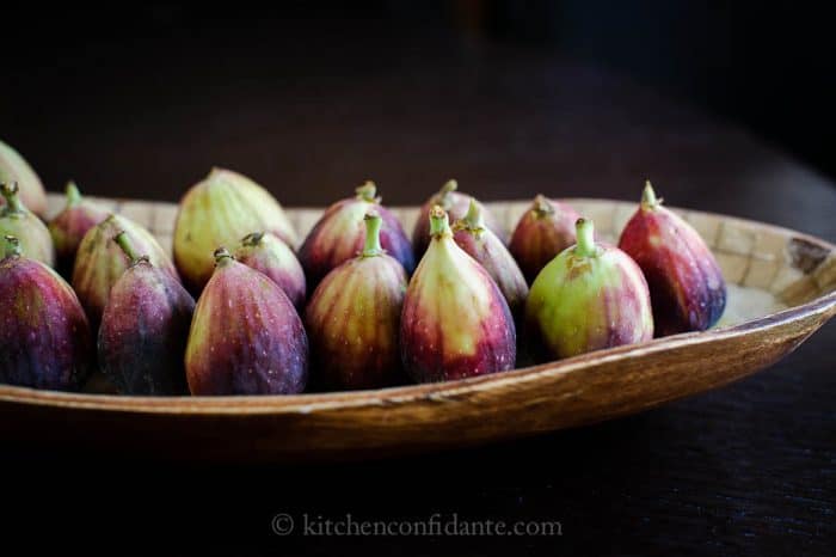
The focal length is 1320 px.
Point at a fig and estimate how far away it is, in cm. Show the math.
Pixel: (454, 314)
Endpoints: (435, 206), (465, 377)
Span in pixels = sqrt((465 - 435)^2 + (377 - 206)^2) = 174 px
Real span: about 6.1 cm
Depth = focal length * real span / span in pixels = 1320 * 6.1 / 174 = 46.3 cm
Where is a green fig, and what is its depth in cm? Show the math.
Pixel: (588, 300)
Endpoints: (528, 340), (638, 267)
Span in pixels = sqrt((638 - 528)^2 + (340 - 267)^2) = 132 px
Real span: about 4.8 cm
Depth = focal length * real span / span in pixels = 1320 * 4.8 / 132 = 48.0 cm
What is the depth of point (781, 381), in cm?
57.1
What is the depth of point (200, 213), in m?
0.565
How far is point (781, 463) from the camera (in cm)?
50.6
